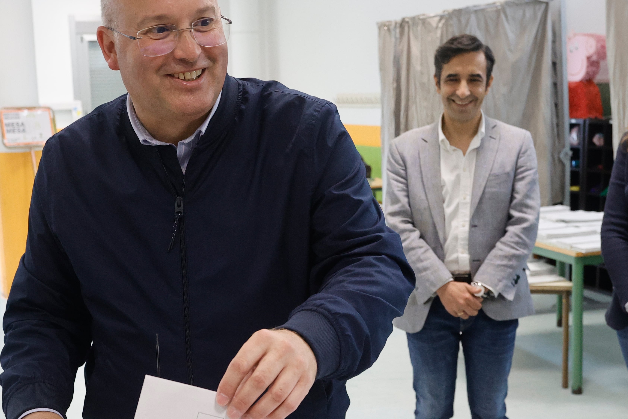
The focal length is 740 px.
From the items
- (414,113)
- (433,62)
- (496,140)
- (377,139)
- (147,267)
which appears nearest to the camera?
(147,267)

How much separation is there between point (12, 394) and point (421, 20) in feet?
15.3

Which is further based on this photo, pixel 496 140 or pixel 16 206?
pixel 16 206

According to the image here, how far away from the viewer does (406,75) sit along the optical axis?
18.2ft

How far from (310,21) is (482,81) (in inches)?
298

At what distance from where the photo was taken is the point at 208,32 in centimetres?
122

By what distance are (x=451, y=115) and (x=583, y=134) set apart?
2.82 metres

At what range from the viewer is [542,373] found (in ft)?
13.1

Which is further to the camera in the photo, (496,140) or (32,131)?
(32,131)

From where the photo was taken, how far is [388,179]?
271cm

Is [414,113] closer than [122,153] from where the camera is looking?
No

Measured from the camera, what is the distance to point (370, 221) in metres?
1.24

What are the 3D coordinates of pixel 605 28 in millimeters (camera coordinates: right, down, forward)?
(1971, -1226, 4966)

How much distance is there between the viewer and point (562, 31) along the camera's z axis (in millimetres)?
4880

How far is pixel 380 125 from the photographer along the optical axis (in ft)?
23.8

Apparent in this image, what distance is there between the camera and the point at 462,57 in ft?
8.36

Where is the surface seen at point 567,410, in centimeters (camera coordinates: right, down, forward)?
(121, 96, 346)

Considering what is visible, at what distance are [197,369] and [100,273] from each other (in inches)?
8.9

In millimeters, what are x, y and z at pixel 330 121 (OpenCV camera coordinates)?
(29, -154, 1299)

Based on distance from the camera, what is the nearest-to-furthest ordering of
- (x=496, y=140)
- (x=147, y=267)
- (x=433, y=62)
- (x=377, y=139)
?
1. (x=147, y=267)
2. (x=496, y=140)
3. (x=433, y=62)
4. (x=377, y=139)

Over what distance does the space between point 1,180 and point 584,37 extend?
4.41 m

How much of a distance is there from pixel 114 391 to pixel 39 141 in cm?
481

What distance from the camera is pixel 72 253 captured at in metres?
1.26
